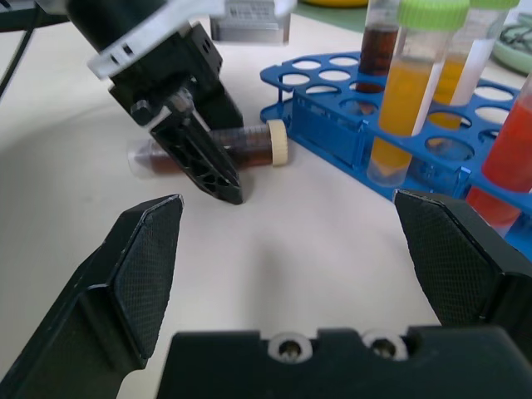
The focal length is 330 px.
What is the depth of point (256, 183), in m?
0.241
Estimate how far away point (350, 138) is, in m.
0.228
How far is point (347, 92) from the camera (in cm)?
25.4
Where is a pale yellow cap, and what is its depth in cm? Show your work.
Position in the image: (278, 130)
Endpoints: (275, 120), (282, 164)
Size in the image = sqrt((282 - 275)**2 + (164 - 120)**2) = 45 px
True size ~ 3.4 cm
Depth = focal length * true size / size in the image = 330 * 3.4 / 45 = 24.9 cm
